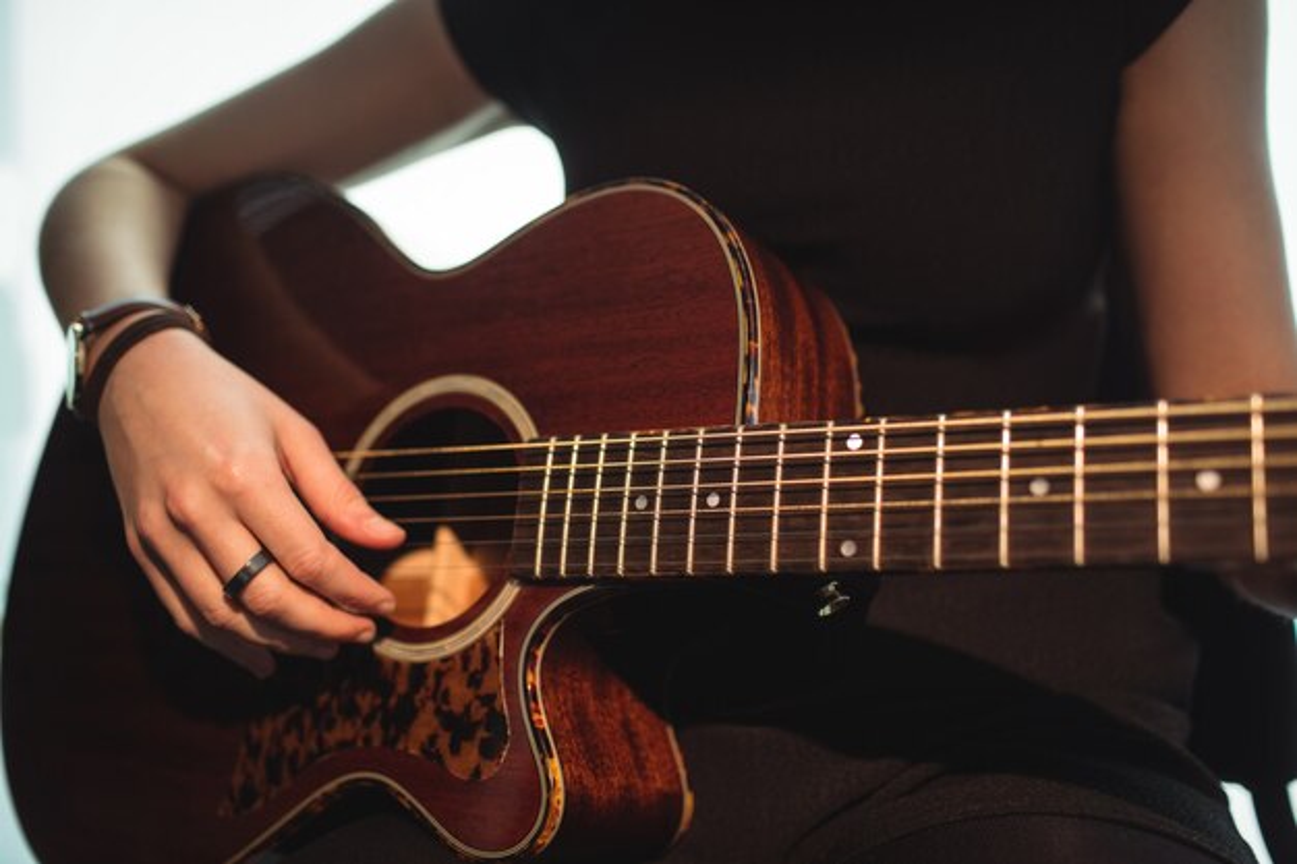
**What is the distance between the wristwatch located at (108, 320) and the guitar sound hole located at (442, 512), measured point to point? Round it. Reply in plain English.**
The distance separating the wristwatch located at (108, 320) and the guitar sound hole located at (442, 512) is roughly 0.19 metres.

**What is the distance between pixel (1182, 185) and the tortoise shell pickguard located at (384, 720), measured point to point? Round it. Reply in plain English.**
The distance separating pixel (1182, 185) and the tortoise shell pickguard located at (384, 720) is roughly 0.42 metres.

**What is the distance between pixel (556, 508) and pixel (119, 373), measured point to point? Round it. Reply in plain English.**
The distance separating pixel (556, 508) and pixel (119, 373) is roughly 0.25 metres.

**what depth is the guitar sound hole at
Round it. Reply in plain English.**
The z-distance from the camera to the guitar sound hole is 0.73 metres.

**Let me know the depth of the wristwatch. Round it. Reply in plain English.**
The wristwatch sits 0.75 metres from the camera.

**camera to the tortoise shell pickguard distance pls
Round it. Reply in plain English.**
From the lens, the tortoise shell pickguard is about 0.67 metres away.

